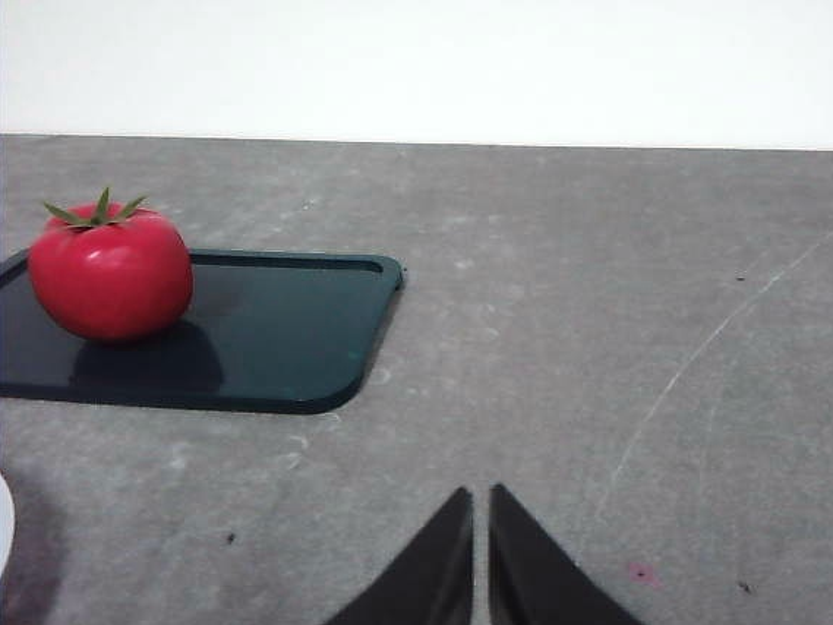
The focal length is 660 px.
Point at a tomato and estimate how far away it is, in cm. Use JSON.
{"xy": [109, 267], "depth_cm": 33.4}
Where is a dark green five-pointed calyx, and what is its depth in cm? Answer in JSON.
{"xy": [100, 218], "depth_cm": 35.6}
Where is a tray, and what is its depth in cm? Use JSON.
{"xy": [275, 335], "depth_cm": 37.7}
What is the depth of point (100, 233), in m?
0.340
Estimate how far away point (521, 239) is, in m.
0.495
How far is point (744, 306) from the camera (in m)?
0.410
